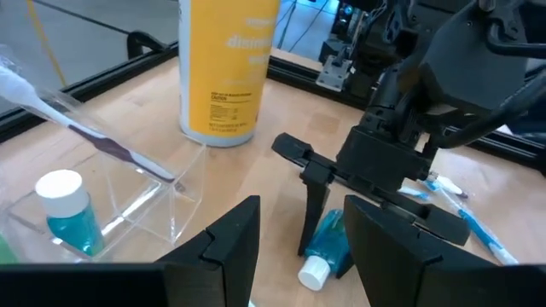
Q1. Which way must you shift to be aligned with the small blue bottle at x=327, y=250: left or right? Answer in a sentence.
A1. With respect to the fingers, the small blue bottle at x=327, y=250 is located on the right.

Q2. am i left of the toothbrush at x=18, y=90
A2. Nope

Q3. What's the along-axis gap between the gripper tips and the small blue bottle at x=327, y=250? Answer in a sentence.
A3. The approach-axis offset between the TCP and the small blue bottle at x=327, y=250 is 11.1 cm.

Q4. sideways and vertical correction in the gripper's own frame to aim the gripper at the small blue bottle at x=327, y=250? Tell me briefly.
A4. Shift 3.7 cm right and 11.1 cm down.

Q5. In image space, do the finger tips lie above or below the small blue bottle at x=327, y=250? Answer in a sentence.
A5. The finger tips appear above the small blue bottle at x=327, y=250 in the photo.

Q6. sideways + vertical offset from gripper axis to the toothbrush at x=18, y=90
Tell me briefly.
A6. Move 14.9 cm left and 3.8 cm up.

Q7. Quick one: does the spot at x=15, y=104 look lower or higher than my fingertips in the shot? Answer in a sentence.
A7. In the shot, the spot at x=15, y=104 appears higher than the fingertips.

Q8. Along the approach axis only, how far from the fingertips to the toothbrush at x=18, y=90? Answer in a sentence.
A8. The gripper's remaining advance to be level with the toothbrush at x=18, y=90 is 5.4 cm.

